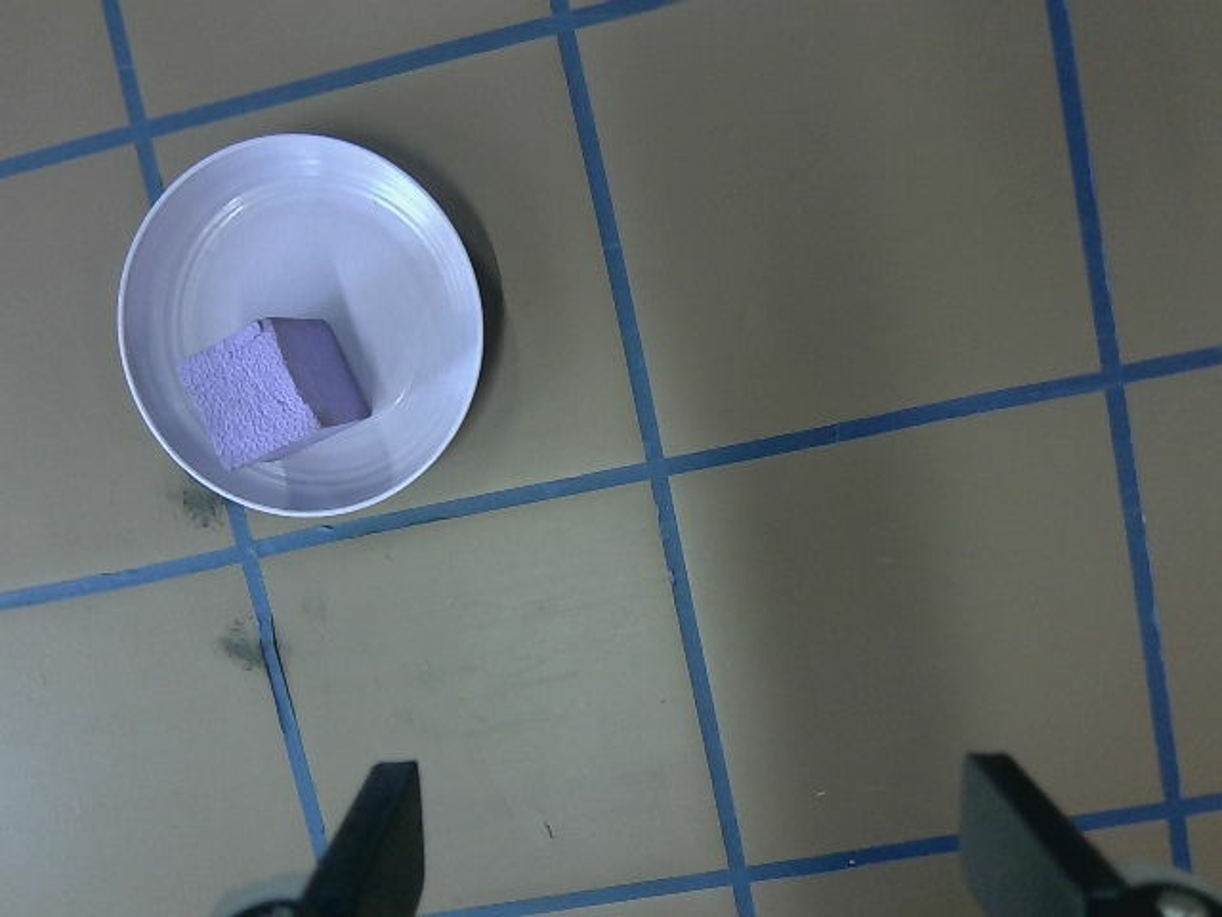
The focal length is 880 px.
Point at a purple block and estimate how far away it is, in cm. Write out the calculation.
Location: (273, 390)
Edge pixels: (205, 421), (342, 354)
Size in pixels = √((342 - 205)² + (421 - 354)²) = 153 px
Actual size ≈ 7.7 cm
Distance = focal length × actual size / size in pixels = 880 × 7.7 / 153 = 44.3 cm
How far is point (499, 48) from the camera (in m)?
0.463
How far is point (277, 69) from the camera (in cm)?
47.4
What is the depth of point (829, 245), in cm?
46.0
